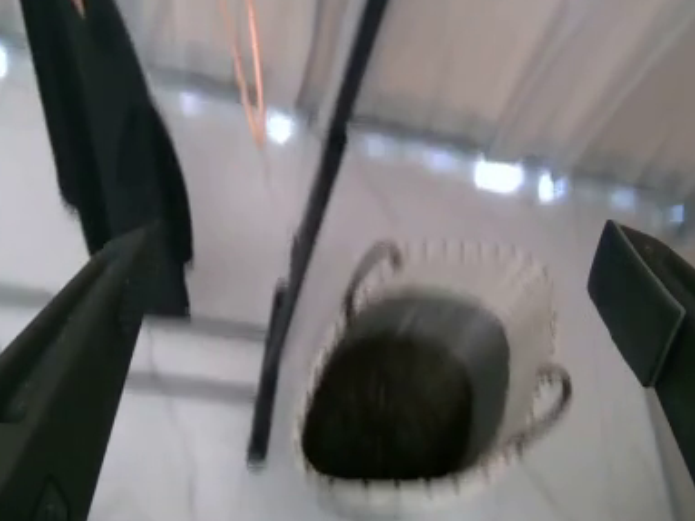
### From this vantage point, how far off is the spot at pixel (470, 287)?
1.10 m

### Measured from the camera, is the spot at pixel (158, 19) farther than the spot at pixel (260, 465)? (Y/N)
Y

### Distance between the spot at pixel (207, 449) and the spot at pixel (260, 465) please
0.11 m

